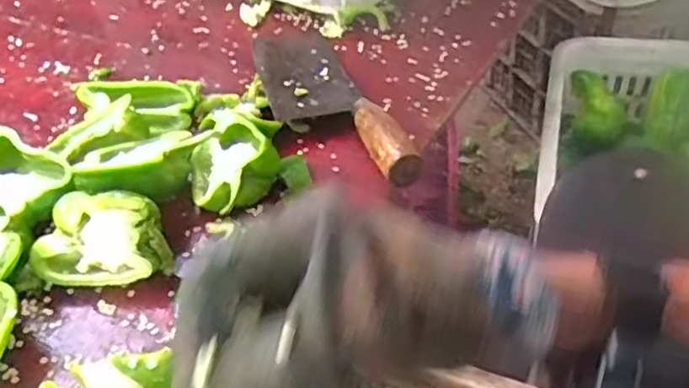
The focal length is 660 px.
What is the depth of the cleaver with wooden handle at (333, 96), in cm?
57.2
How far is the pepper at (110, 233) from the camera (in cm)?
45.0
